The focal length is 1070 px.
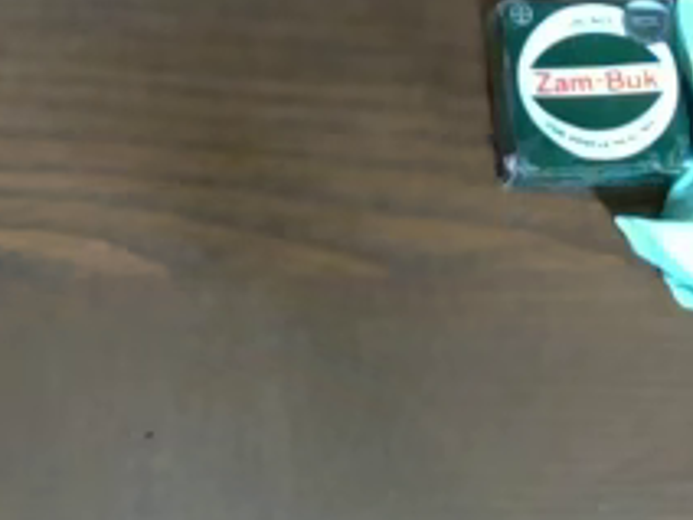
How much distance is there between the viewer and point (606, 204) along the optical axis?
1.246ft

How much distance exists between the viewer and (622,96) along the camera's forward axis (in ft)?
1.183

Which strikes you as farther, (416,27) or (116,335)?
(416,27)

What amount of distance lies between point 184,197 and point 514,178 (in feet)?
0.374

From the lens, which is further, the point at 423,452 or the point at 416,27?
the point at 416,27

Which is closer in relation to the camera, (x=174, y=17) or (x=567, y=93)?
(x=567, y=93)

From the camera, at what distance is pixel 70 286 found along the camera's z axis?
0.364 metres

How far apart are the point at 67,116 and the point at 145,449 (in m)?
0.119

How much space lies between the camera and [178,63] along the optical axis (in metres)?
0.382

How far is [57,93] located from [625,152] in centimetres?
19.7

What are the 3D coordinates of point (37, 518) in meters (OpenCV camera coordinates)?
(-0.100, 0.085, 0.348)

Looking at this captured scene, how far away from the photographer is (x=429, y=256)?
0.372 meters

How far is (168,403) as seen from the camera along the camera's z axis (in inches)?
14.08

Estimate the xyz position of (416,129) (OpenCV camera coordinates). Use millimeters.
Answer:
(26, -46, 382)

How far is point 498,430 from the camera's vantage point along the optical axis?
361mm

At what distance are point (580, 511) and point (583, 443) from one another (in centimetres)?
2.3

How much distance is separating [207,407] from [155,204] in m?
0.072

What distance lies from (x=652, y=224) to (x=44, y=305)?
204 mm

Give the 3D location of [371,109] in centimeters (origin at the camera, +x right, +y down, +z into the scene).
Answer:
(0.9, -5.3, 38.2)

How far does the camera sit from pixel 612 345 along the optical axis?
369 millimetres

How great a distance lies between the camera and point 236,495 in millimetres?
353
